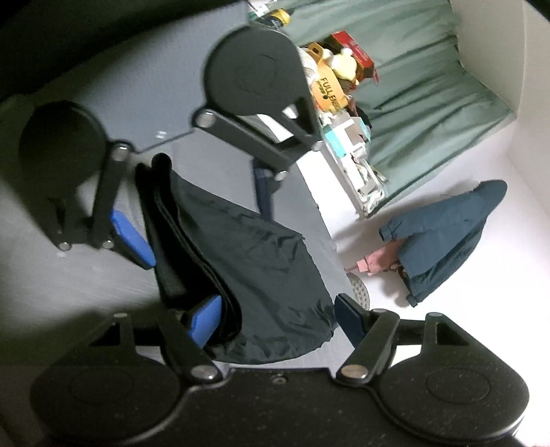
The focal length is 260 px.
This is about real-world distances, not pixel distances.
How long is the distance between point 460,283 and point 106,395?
1.861m

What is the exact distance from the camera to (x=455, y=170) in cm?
136.5

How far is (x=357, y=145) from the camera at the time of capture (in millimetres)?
1114

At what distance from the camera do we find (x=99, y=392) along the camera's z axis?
0.135ft

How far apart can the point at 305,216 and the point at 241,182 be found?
0.276 meters

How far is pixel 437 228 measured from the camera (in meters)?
1.207

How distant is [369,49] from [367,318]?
161.1cm

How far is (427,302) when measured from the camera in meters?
1.474

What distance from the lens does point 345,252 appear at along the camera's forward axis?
1.810 m

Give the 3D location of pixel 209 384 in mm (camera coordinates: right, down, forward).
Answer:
(-17, 35, 53)

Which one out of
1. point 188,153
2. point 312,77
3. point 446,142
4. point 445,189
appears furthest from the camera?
point 445,189

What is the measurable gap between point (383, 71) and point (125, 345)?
1.777 meters

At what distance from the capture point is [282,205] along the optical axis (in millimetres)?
498

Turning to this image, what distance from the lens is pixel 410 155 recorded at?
52.63 inches

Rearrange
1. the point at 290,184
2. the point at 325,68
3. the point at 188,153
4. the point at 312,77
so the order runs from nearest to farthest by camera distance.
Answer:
the point at 188,153 → the point at 290,184 → the point at 312,77 → the point at 325,68

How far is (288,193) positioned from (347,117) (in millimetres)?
687

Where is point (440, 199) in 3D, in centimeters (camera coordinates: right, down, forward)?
(117.9, -28.3, 157.5)

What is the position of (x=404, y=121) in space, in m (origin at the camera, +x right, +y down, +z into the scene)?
(0.849, -0.792, 1.446)

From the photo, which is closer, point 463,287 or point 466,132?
point 466,132

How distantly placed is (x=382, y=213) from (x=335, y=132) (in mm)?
756

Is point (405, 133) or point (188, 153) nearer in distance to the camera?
point (188, 153)

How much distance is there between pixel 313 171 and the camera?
3.562 feet

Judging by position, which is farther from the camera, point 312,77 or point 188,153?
point 312,77
